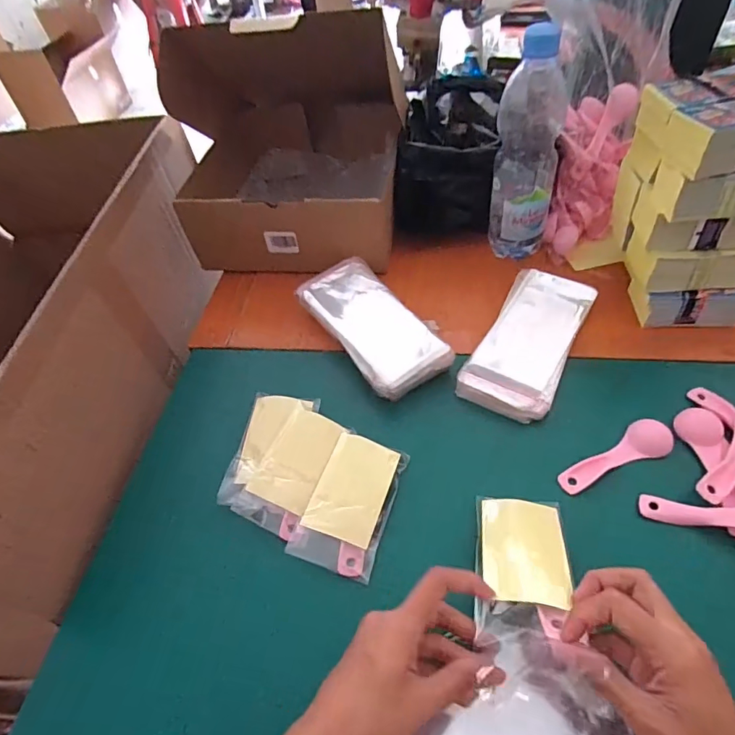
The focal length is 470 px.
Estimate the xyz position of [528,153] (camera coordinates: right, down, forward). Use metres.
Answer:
(0.170, -0.226, 0.500)

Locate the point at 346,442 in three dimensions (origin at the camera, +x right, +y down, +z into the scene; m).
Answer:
(-0.019, 0.070, 0.433)

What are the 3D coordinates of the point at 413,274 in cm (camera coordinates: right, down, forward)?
(5.7, -11.6, 59.3)

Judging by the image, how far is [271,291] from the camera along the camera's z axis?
0.62 metres

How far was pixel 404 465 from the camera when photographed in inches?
16.68

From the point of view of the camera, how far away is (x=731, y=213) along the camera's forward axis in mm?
419

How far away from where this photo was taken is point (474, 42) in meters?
0.81

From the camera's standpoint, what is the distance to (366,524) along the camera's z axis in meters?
0.39

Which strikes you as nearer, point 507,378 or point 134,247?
point 507,378

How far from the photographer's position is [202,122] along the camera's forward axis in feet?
2.06

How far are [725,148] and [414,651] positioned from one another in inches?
17.76

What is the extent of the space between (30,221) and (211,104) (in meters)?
0.41

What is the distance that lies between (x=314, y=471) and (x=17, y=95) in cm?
253.5

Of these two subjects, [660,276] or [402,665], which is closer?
[402,665]

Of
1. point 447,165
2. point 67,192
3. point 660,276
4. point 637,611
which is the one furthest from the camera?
point 67,192

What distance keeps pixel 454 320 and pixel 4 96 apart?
2400mm

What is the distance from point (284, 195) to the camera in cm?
74.8

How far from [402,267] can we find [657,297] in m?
0.28

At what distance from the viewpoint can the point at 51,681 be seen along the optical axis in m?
0.34

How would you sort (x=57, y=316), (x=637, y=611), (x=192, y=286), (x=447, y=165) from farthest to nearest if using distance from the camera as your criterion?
(x=192, y=286) → (x=447, y=165) → (x=57, y=316) → (x=637, y=611)

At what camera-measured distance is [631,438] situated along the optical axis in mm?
418

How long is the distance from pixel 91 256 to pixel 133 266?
0.07m

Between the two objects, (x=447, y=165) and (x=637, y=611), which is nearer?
(x=637, y=611)
